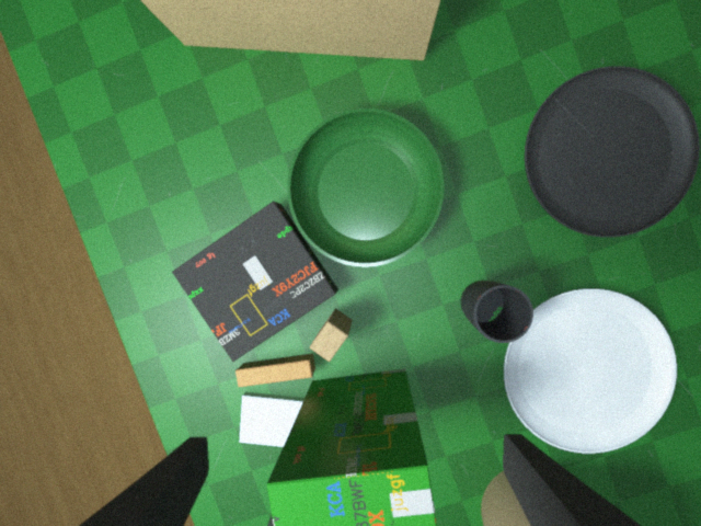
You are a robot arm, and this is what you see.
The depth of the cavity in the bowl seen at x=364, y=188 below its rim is 2.5 centimeters.
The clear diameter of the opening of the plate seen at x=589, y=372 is 13.6 centimeters.
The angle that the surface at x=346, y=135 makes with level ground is 38 deg.
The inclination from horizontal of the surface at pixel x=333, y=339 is 0 deg.
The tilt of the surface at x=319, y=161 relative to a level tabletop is 34 deg.
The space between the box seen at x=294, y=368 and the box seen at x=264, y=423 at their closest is 1.2 centimeters.
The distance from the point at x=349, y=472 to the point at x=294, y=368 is 14.2 centimeters.
